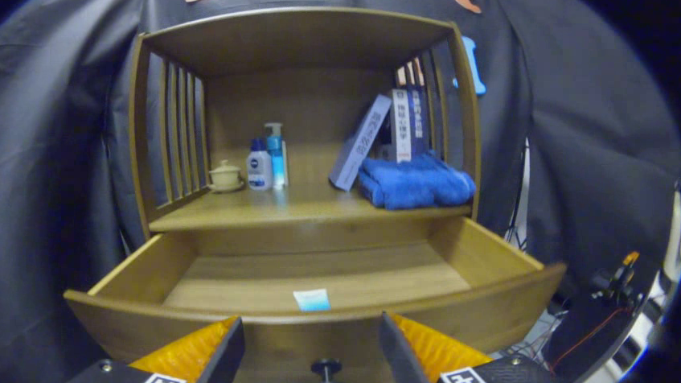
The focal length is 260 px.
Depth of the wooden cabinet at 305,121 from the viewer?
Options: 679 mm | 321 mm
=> 679 mm
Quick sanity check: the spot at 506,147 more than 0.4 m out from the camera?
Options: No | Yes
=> Yes
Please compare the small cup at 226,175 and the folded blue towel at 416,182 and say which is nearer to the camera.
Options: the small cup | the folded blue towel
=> the folded blue towel
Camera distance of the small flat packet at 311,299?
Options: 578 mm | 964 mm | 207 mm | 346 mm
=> 346 mm
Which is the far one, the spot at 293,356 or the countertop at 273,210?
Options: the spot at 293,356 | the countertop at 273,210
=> the countertop at 273,210
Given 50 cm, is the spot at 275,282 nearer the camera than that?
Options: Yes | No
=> Yes
